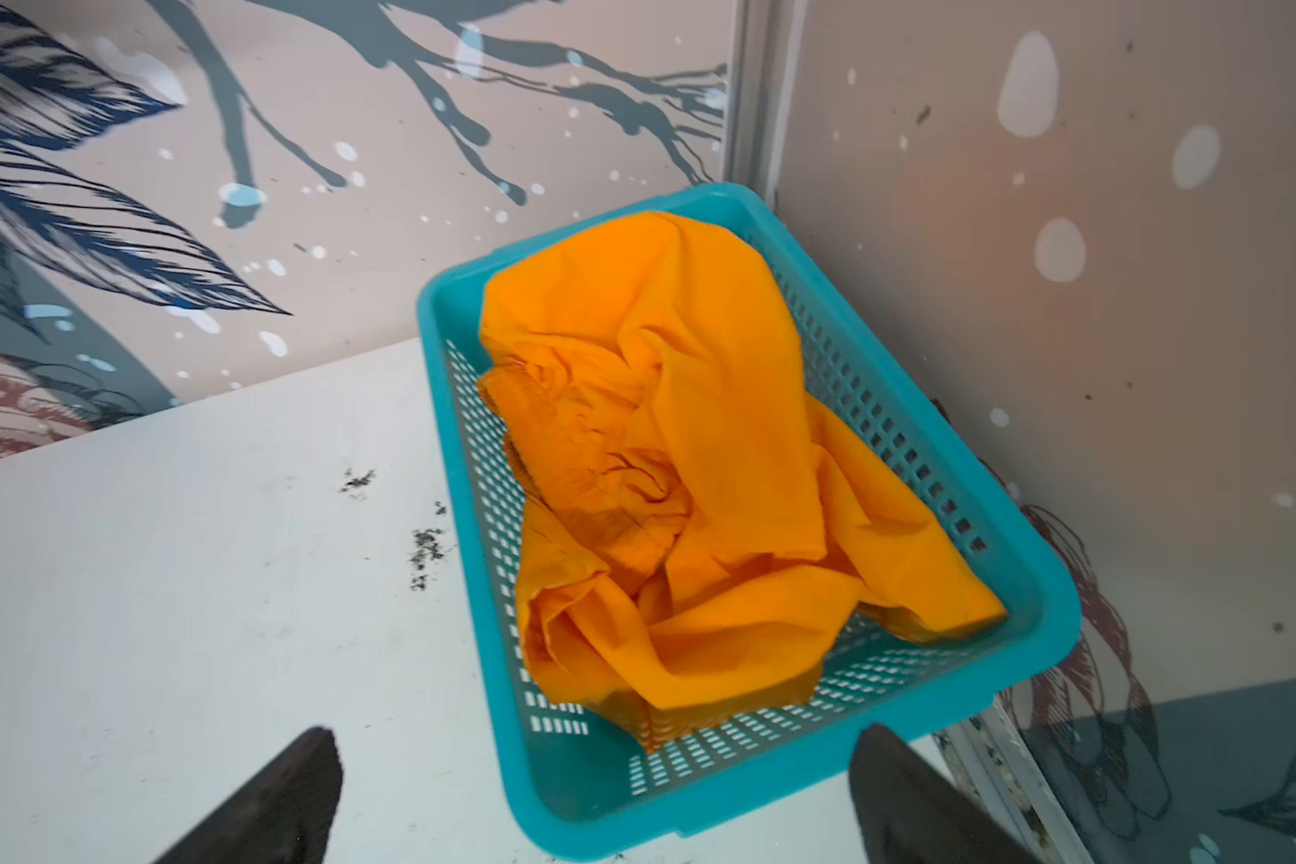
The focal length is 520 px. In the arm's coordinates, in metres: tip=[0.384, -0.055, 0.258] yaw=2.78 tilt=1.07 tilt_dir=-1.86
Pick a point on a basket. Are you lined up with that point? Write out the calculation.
Basket: pixel (596, 797)
Spot straight below the gripper: (637, 795)
Offset right in the picture ~ -0.020 m
Offset up in the picture ~ 0.001 m
Picture right, in the arm's axes = (cos(yaw), sin(yaw)) = (cos(2.78), sin(2.78)) = (-0.935, 0.354)
Picture up, in the arm's axes = (-sin(yaw), cos(yaw)) = (-0.354, -0.935)
Move = offset right * picture right + offset up * picture up = -0.020 * (-0.935, 0.354) + 0.001 * (-0.354, -0.935) = (0.018, -0.008) m
Goal = tip + move = (0.384, -0.055) + (0.018, -0.008) = (0.402, -0.063) m
Distance to move = sqrt(0.018**2 + (-0.008)**2) = 0.01970 m
Lined up (within 0.02 m)? 0.01970 < 0.02, so yes
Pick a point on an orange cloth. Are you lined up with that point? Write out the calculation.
Orange cloth: pixel (719, 521)
Spot straight below the gripper: (637, 795)
Offset right in the picture ~ 0.052 m
Offset up in the picture ~ 0.123 m
Picture right, in the arm's axes = (cos(yaw), sin(yaw)) = (cos(2.78), sin(2.78)) = (-0.935, 0.354)
Picture up, in the arm's axes = (-sin(yaw), cos(yaw)) = (-0.354, -0.935)
Move = offset right * picture right + offset up * picture up = 0.052 * (-0.935, 0.354) + 0.123 * (-0.354, -0.935) = (-0.092, -0.097) m
Goal = tip + move = (0.384, -0.055) + (-0.092, -0.097) = (0.292, -0.152) m
Distance to move = sqrt((-0.092)**2 + (-0.097)**2) = 0.134 m
Lined up (within 0.02 m)? 0.134 >= 0.02, so no
